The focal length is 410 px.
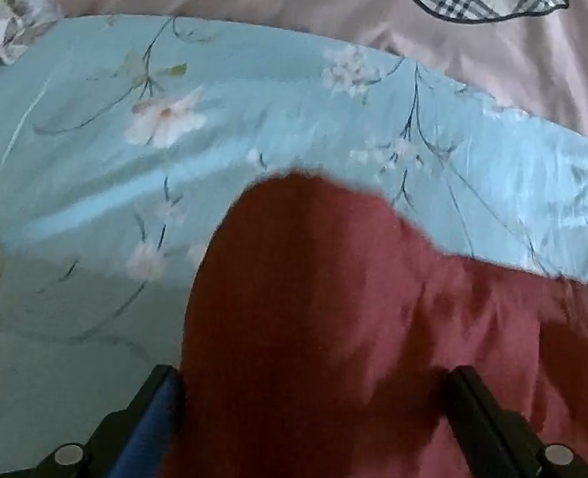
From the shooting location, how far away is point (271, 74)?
360mm

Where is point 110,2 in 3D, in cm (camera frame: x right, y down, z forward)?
(-20.0, -25.7, 36.1)

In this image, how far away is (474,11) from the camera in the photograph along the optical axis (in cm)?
35.0

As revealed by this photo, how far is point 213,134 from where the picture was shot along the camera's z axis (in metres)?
0.327

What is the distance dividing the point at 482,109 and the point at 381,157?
0.147m

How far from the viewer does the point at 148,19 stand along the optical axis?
365 millimetres

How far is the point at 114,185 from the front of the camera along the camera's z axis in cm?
28.1

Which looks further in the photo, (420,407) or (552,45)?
(552,45)

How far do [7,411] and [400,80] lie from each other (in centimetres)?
42.5

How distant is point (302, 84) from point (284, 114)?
39mm

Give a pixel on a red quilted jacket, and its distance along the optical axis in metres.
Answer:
(400, 392), 0.107 metres

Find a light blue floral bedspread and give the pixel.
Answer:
(33, 238)

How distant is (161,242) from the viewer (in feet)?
0.886

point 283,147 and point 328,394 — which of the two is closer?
point 328,394

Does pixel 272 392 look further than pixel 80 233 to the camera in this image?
No

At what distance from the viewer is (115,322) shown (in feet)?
0.749

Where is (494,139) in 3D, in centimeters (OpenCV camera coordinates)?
(21.0, -10.7, 39.2)

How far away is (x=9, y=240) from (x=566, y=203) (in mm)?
534

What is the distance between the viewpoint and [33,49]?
1.091ft
